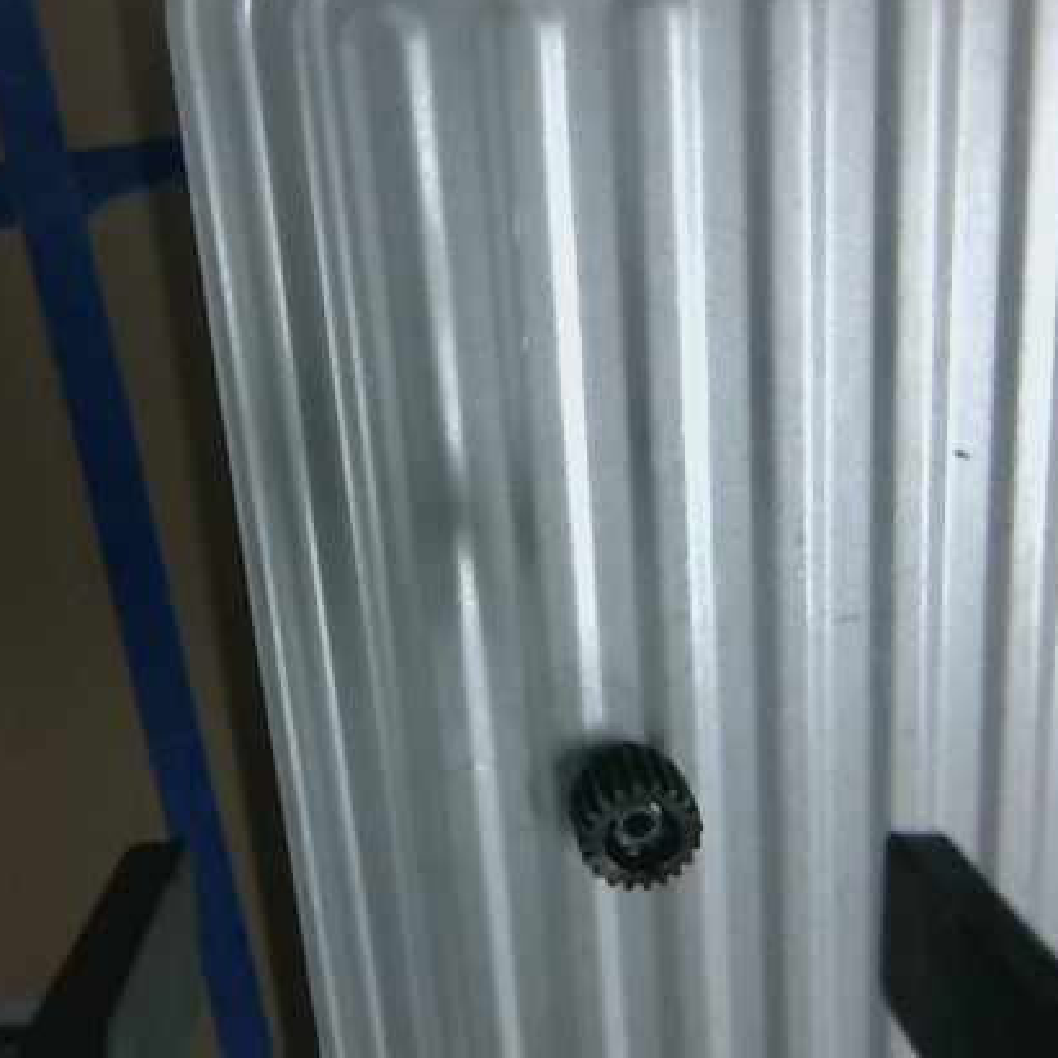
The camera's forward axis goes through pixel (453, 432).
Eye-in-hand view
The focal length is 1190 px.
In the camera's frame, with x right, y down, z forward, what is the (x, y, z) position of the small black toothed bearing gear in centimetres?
3.1, 6.6, 20.5
